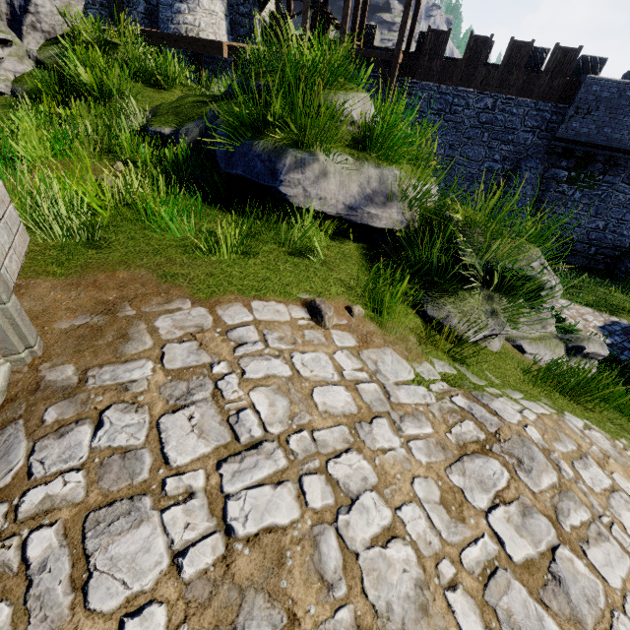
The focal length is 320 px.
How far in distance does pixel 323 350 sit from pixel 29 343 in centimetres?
202

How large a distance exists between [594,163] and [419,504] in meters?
22.6

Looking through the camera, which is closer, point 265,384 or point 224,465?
point 224,465

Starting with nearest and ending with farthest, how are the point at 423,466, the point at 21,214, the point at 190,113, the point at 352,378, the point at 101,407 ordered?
the point at 101,407, the point at 423,466, the point at 352,378, the point at 21,214, the point at 190,113

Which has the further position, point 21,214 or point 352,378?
point 21,214

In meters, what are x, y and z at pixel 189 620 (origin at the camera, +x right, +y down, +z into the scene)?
(-0.49, 1.20, 1.24)

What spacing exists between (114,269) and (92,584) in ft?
7.84

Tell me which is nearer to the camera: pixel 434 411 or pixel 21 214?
pixel 434 411

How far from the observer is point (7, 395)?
6.36ft

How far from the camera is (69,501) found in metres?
1.47

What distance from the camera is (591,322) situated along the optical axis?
416 inches

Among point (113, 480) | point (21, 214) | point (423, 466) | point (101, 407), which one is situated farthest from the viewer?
point (21, 214)

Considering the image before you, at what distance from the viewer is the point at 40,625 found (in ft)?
3.83

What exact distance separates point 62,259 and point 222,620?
3086mm

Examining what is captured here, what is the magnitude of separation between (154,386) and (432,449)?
6.46 feet

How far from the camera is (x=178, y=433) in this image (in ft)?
5.91

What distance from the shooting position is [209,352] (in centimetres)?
229

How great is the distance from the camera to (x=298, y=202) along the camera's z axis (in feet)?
12.8

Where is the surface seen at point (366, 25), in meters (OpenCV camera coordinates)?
(3.20, -17.96, 19.52)

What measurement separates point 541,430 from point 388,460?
5.17ft

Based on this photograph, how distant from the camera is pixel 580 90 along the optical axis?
15.2 metres

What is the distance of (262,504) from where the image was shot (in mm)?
1586

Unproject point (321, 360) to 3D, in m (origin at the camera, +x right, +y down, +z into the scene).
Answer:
(0.05, 0.37, 2.58)
